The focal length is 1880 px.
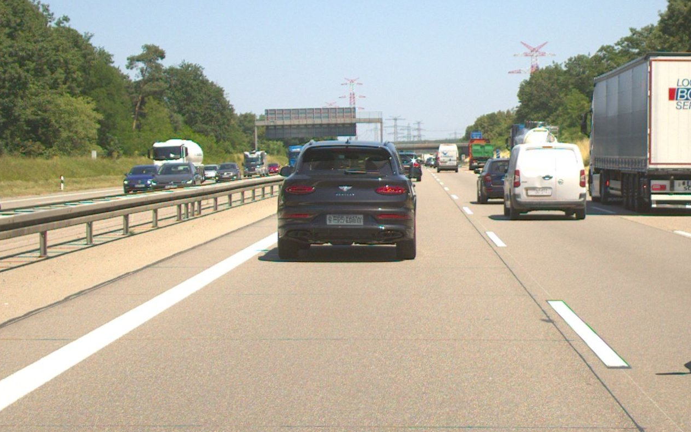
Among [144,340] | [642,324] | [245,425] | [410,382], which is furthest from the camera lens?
[642,324]

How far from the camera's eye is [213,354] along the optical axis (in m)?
14.4

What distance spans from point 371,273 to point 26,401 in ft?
41.8

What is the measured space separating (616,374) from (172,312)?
246 inches

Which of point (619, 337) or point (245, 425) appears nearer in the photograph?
point (245, 425)

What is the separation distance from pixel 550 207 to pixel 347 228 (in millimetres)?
18401

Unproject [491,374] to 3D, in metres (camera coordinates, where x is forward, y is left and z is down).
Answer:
(13.13, -1.02, 1.10)

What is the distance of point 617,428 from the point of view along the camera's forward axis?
1055cm

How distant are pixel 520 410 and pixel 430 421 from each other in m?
0.77

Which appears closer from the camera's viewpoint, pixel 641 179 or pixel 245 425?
pixel 245 425

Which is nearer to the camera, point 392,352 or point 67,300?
point 392,352

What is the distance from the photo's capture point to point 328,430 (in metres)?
10.4

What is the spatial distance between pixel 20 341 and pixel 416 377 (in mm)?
4115

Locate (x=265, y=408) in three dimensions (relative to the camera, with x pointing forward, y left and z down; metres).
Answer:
(11.45, 0.48, 1.15)

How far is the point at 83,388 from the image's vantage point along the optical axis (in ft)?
40.4

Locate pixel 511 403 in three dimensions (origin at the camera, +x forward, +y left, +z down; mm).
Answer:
(11547, -1014, 1138)

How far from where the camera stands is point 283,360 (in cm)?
1395

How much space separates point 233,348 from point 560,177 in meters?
28.1

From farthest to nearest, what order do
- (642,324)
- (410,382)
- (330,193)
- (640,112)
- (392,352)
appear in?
(640,112) → (330,193) → (642,324) → (392,352) → (410,382)

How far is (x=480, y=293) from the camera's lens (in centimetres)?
2072

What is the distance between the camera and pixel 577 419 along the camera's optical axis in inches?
429

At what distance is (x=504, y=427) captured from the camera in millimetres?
10610

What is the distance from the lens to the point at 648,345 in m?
15.1
